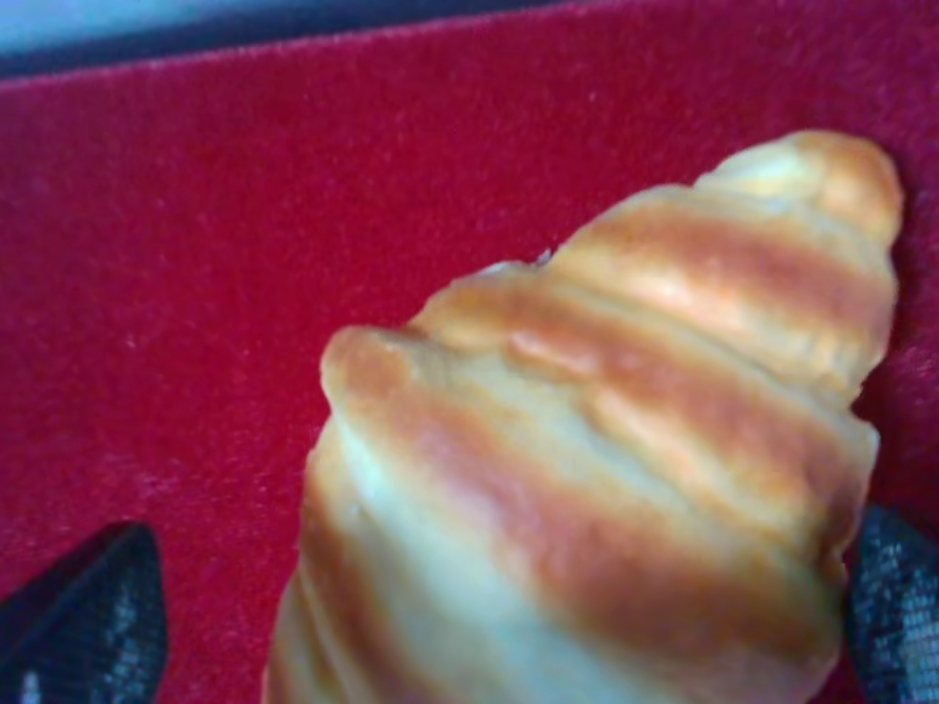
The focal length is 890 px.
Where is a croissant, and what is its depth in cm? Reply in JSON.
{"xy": [584, 483], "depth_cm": 10.7}
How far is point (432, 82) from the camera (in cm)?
15.1
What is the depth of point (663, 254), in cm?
12.0
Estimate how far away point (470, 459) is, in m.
0.108
